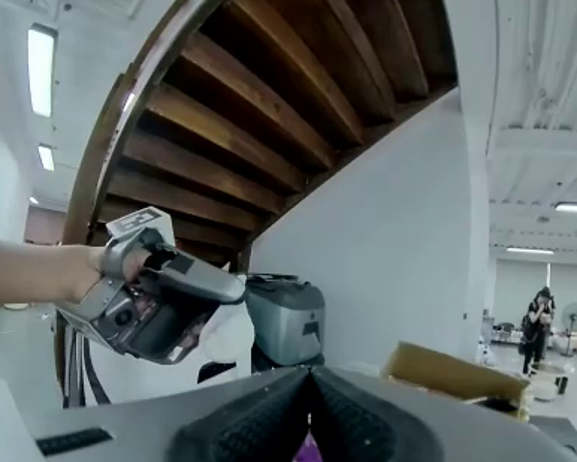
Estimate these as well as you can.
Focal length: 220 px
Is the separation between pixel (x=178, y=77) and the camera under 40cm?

No

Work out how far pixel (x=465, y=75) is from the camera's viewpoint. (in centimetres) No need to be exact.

96cm

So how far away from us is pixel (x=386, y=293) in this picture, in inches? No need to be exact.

50in

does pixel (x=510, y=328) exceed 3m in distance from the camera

Yes

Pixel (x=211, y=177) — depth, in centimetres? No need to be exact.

139cm

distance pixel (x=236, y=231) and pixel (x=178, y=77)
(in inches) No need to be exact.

53in

